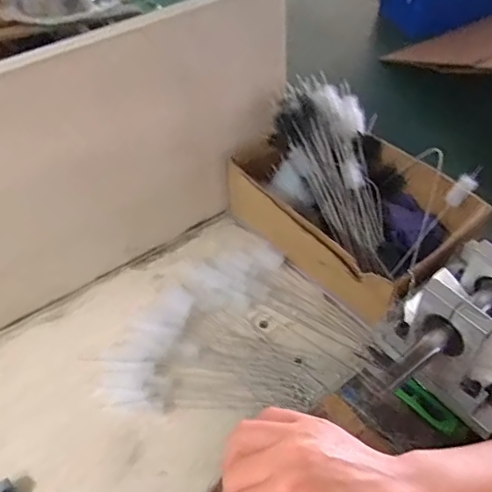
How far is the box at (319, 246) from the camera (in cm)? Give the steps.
Edge pixels: (257, 141), (426, 273)
Real size ≈ 26.2 cm
Apparent size = √((426 − 257)² + (273 − 141)²) = 214 px
Focal length ≈ 520 px
Distance = focal length × real size ÷ apparent size = 520 × 26.2 ÷ 214 = 63.7 cm
